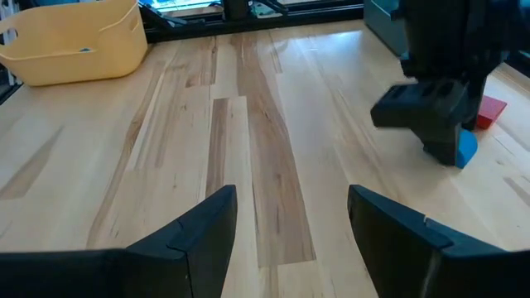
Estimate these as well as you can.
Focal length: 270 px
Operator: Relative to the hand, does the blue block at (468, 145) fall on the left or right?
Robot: right
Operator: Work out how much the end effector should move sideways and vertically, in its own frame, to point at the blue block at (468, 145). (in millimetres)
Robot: right 170 mm; down 27 mm
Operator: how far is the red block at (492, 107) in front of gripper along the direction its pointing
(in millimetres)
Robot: 178 mm
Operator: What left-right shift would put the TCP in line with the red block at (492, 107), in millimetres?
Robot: right 218 mm
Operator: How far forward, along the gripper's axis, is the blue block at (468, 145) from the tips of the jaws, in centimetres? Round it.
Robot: 14 cm
